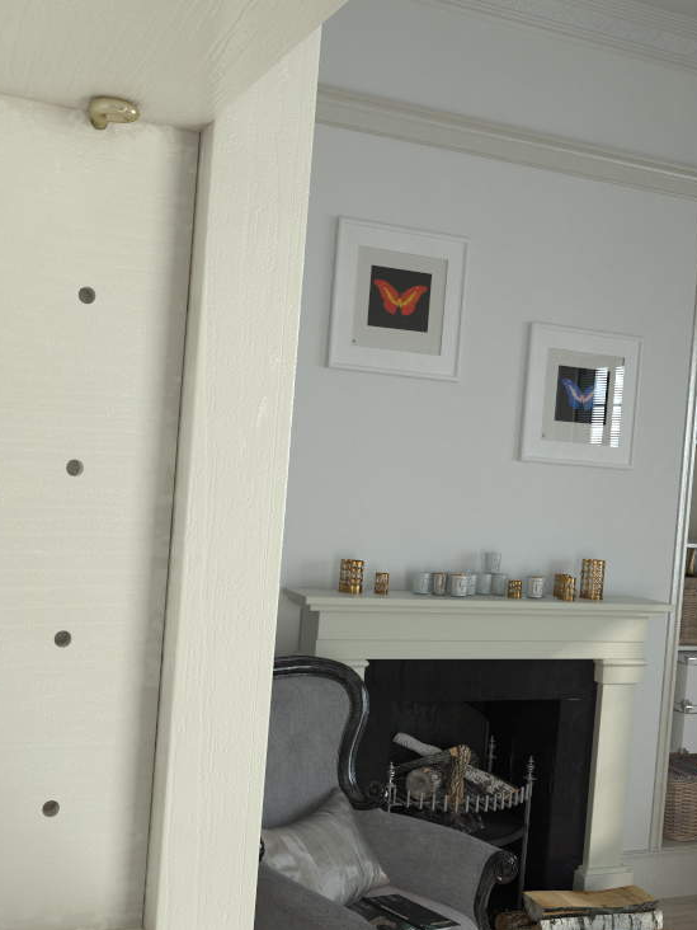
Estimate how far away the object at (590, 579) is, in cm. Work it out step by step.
Endpoints: (594, 558), (590, 599)
Actual size ≈ 15.0 cm
Size in pixels = √((594 - 590)² + (599 - 558)²) = 41 px
Focal length ≈ 1130 px
Depth = focal length · actual size / size in pixels = 1130 · 15.0 / 41 = 413.4 cm
